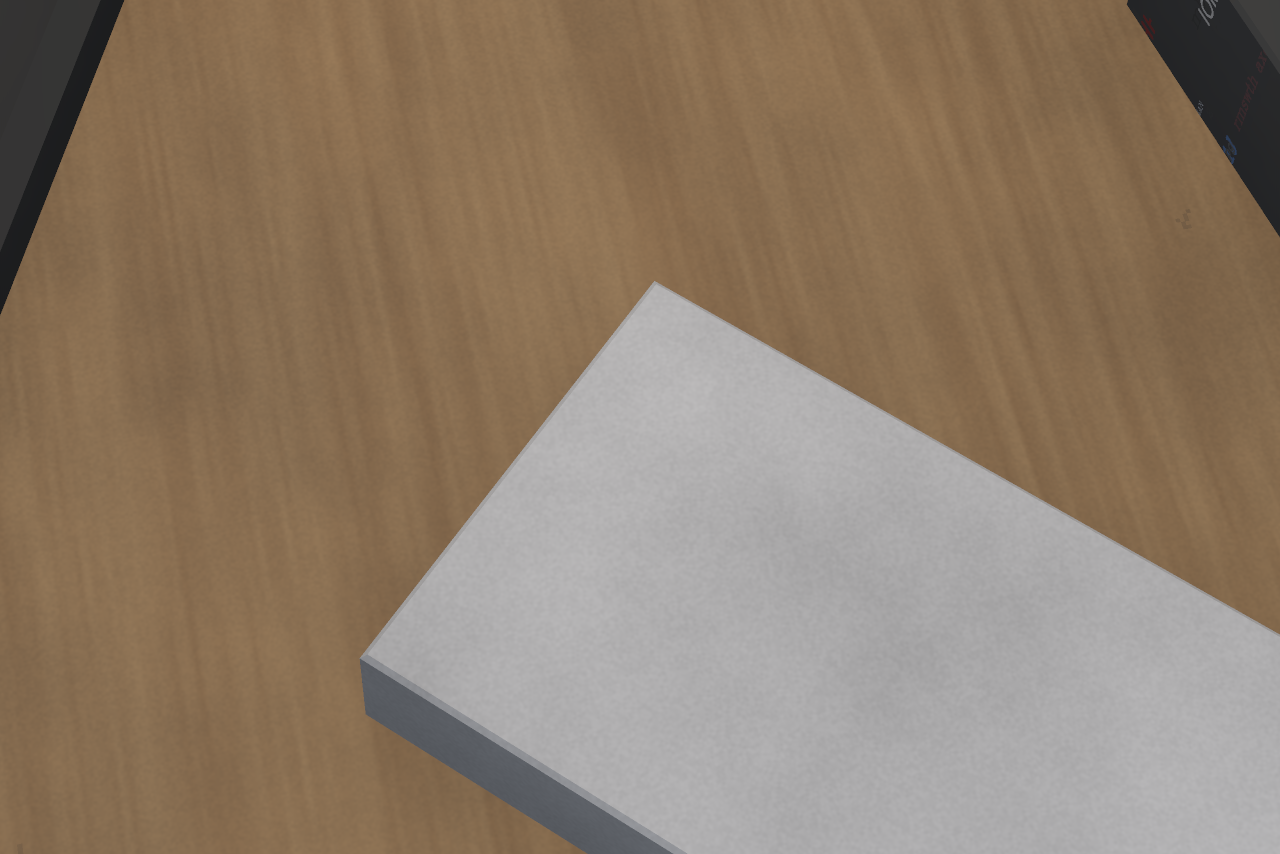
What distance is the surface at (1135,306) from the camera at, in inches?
17.8 inches.

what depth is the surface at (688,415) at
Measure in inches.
16.3 inches.

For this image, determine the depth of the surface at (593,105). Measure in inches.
18.4 inches.

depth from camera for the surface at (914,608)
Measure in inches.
15.8 inches.

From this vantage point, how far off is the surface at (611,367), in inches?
16.5 inches.

